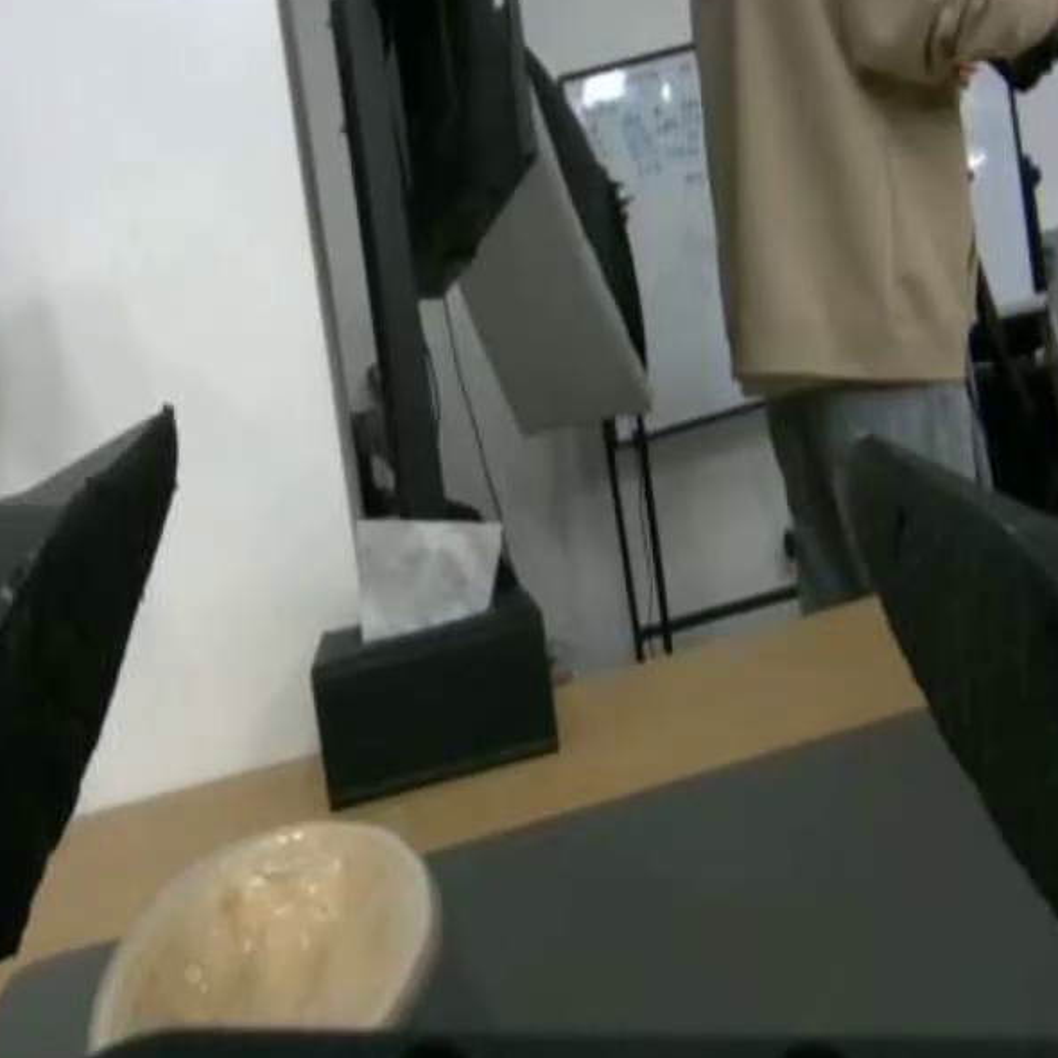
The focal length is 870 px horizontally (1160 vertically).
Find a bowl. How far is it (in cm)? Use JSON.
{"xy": [273, 931], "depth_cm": 47.9}
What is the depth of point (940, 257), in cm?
124.8
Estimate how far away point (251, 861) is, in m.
0.493
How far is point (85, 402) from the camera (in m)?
0.878
